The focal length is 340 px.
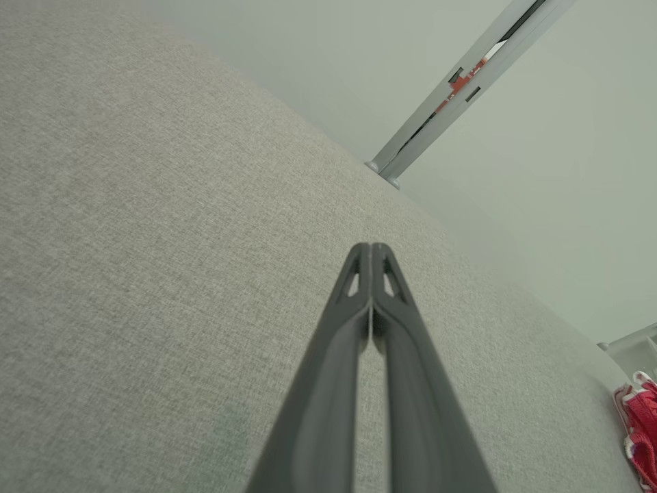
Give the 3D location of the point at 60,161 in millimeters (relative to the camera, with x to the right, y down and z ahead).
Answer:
(-148, -47, 193)

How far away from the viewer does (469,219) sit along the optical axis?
80.1cm

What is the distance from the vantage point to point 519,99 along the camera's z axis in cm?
61.0

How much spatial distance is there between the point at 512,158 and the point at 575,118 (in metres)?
0.138

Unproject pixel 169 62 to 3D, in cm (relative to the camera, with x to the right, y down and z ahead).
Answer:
(-14.5, -16.9, 31.0)

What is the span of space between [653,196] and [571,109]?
0.323 m

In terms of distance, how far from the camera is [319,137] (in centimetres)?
39.5

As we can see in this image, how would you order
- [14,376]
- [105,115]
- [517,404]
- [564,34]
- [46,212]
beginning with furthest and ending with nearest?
[564,34] → [517,404] → [105,115] → [46,212] → [14,376]

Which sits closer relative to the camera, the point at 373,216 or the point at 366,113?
the point at 373,216

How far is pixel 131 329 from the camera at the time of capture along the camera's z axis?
16.5 centimetres

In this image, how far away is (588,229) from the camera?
0.761 metres

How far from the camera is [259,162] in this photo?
288 millimetres

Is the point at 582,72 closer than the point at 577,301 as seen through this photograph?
Yes

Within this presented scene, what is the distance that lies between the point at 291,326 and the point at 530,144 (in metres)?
0.691

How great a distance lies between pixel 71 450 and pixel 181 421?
1.56 inches

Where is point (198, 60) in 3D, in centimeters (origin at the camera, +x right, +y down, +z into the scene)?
(-13.2, -19.1, 34.4)

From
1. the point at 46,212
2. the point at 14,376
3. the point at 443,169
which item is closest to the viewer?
the point at 14,376

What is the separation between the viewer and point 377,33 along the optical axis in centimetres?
59.0

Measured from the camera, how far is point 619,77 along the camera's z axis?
1.804ft

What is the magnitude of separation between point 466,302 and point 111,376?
30.6 centimetres

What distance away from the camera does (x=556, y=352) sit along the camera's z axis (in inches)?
16.04

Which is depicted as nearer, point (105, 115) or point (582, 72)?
point (105, 115)

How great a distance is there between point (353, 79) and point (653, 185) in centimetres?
71.4
